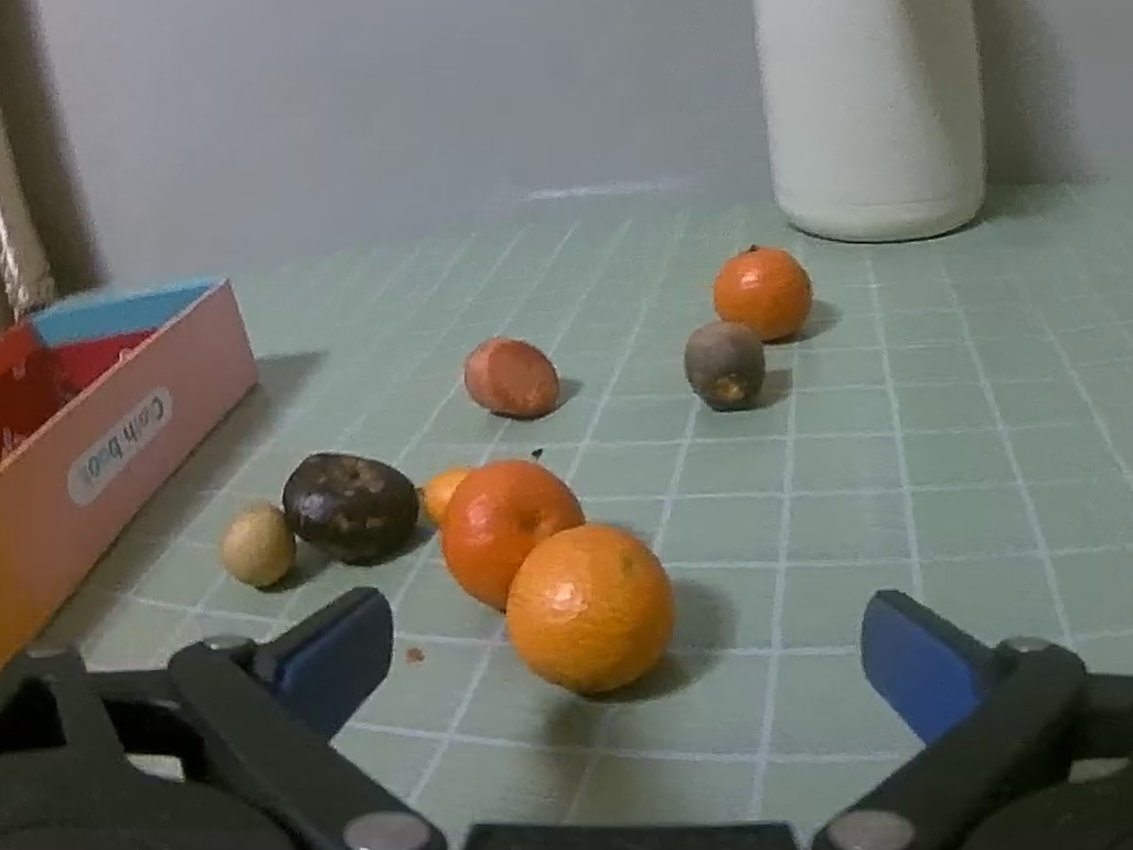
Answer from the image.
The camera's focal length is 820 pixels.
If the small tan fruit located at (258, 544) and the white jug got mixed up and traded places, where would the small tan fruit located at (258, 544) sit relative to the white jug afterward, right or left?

right

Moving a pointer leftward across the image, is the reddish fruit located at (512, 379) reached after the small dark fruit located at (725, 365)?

yes

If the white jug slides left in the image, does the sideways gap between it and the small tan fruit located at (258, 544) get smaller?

yes

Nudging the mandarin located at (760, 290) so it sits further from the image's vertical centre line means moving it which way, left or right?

right

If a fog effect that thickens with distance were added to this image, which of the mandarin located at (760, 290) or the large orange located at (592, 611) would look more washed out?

the mandarin

